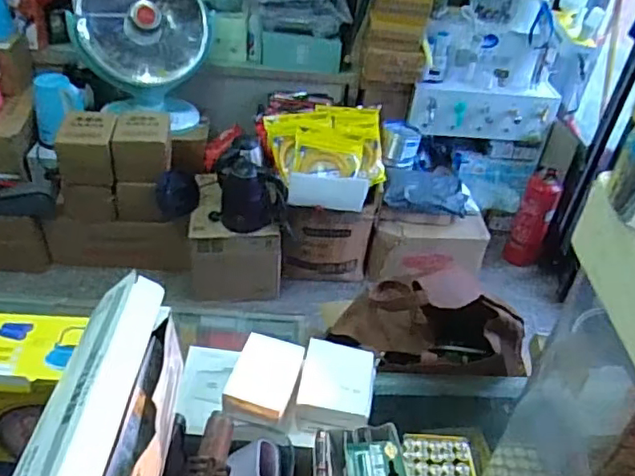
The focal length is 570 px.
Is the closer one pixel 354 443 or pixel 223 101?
pixel 354 443

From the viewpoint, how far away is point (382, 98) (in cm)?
236.3

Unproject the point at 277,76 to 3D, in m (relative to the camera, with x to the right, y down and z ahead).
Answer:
(-0.171, -0.682, 2.413)

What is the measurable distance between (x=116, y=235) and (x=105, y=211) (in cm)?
10.8

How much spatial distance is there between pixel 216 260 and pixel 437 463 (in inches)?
56.37

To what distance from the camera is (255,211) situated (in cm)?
188.9

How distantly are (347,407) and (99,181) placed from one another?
1571 mm

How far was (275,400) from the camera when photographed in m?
0.62

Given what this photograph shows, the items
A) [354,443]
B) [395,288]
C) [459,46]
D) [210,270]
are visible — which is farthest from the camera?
[459,46]

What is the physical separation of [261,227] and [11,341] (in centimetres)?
134.8

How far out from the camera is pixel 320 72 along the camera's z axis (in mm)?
2384

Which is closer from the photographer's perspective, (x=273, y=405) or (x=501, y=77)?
(x=273, y=405)

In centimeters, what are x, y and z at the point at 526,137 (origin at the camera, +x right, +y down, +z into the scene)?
(90.2, -43.5, 246.9)

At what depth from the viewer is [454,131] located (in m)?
2.47

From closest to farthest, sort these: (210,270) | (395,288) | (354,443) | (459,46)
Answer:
(354,443) → (395,288) → (210,270) → (459,46)

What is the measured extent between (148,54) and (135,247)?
695mm

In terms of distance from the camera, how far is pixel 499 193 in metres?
2.57

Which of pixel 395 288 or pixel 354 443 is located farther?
pixel 395 288

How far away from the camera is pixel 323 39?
231.4 centimetres

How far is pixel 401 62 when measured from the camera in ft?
7.52

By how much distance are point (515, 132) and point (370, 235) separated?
2.751 ft

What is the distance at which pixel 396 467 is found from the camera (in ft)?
1.78

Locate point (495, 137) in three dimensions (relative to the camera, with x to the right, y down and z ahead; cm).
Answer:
(77.4, -43.7, 247.9)
